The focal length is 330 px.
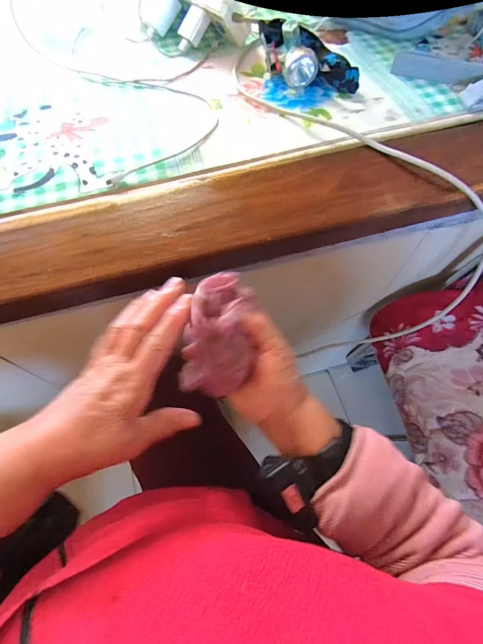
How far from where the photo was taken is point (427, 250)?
19.68 inches

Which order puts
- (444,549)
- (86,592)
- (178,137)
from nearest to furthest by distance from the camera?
(86,592), (444,549), (178,137)

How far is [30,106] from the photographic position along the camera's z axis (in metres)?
0.50

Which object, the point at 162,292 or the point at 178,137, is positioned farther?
the point at 178,137

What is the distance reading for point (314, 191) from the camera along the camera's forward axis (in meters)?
0.39

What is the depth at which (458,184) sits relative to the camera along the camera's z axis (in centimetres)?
38.2

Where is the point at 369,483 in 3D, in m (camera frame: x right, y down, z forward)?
(0.112, 0.141, 0.288)

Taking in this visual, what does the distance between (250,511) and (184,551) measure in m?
0.14

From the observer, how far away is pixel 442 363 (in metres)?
0.51

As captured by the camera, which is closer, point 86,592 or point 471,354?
point 86,592

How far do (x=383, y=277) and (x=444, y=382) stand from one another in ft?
0.62

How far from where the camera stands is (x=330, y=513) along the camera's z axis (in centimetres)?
29.7

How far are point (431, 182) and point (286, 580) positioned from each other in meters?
0.43

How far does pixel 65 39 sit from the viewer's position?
1.898 ft

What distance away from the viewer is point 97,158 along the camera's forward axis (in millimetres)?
428

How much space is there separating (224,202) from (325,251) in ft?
0.46

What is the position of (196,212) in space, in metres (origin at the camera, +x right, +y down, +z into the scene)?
(-0.052, -0.125, 0.376)

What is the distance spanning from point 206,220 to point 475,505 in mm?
528

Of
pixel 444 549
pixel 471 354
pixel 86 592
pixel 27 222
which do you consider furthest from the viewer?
pixel 471 354

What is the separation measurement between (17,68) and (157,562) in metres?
0.74

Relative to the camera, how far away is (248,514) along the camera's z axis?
35.3cm

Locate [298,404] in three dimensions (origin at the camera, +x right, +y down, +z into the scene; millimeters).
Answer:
(55, 81, 320)

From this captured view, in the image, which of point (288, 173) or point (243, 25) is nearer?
point (288, 173)
